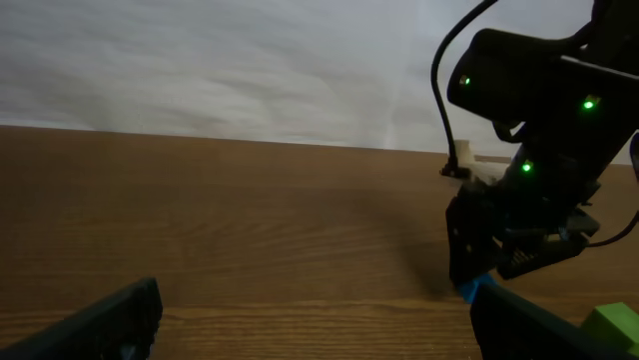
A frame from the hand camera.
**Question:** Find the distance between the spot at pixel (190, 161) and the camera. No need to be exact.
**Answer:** About 21 in

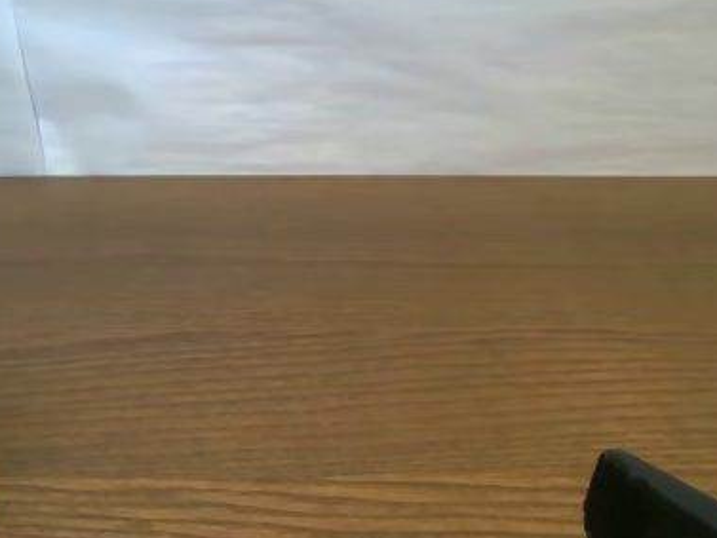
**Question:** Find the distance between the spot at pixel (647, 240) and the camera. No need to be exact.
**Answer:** About 22 in

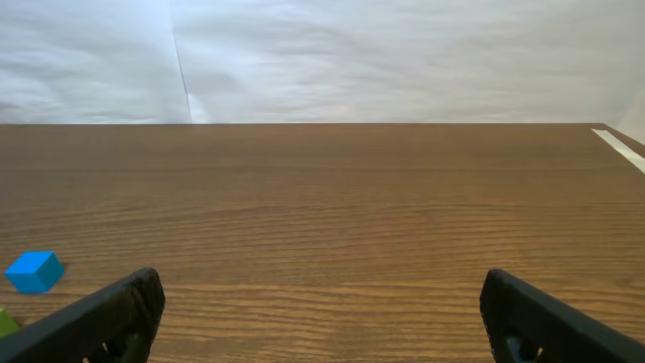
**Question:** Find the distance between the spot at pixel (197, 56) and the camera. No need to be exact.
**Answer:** About 22 in

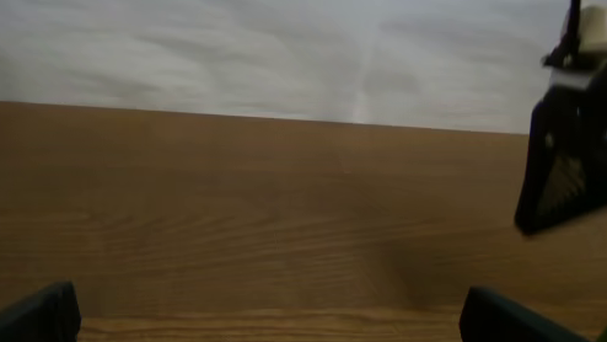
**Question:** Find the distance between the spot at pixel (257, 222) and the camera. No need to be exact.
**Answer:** About 16 in

